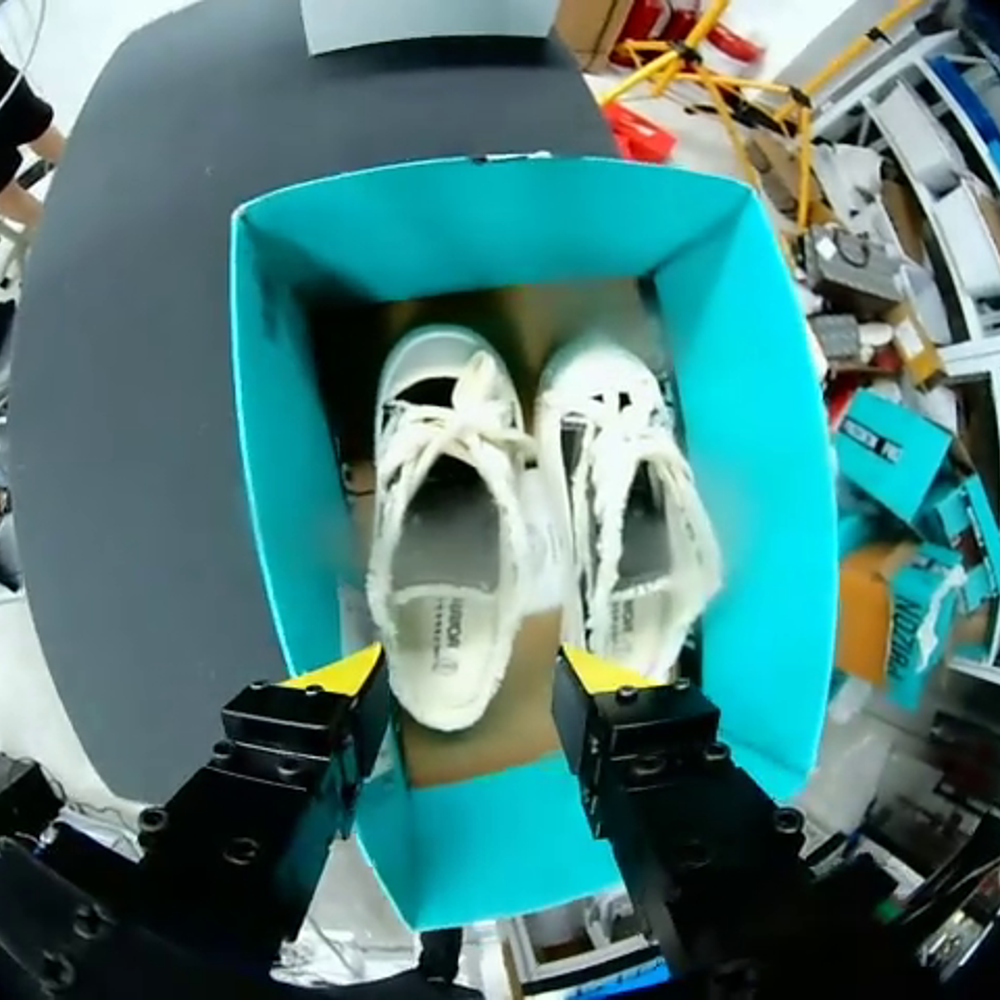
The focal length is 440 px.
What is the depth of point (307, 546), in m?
0.196
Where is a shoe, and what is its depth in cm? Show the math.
Pixel: (453, 442)
Edge pixels: (376, 525), (526, 533)
Size in the image = sqrt((526 - 376)**2 + (533 - 525)**2) = 150 px
Actual size ~ 7.8 cm
Distance from the camera = focal length * actual size / size in the image = 440 * 7.8 / 150 = 22.9 cm
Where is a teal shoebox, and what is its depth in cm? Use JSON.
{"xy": [494, 844], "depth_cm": 23.1}
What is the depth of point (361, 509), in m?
0.304
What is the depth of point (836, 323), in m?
1.004
